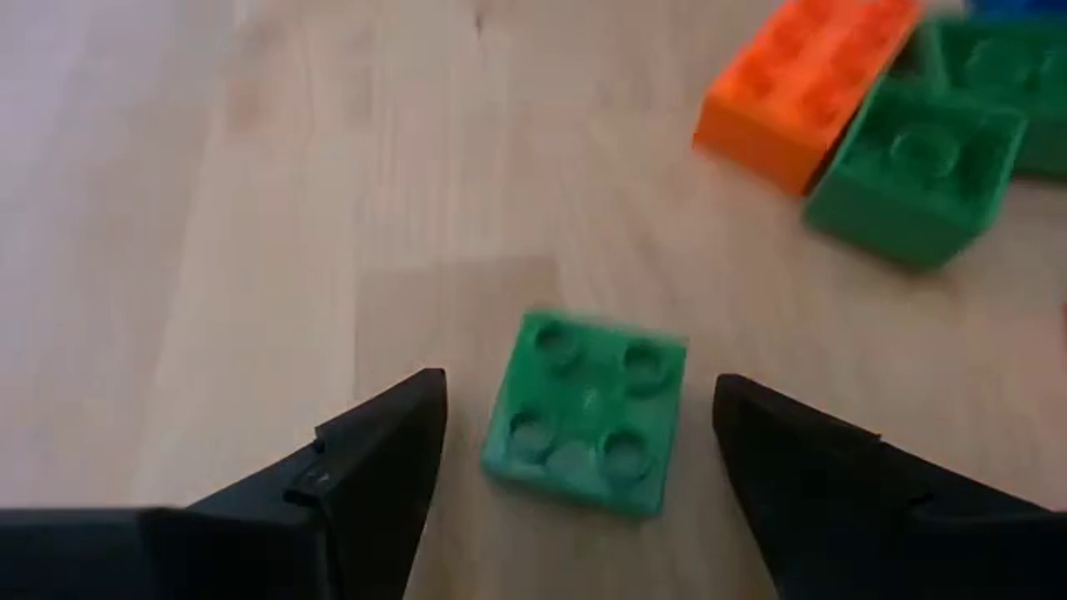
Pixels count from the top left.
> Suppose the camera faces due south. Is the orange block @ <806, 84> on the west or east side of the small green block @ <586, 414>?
west
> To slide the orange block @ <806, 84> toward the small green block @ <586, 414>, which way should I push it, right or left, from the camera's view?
left
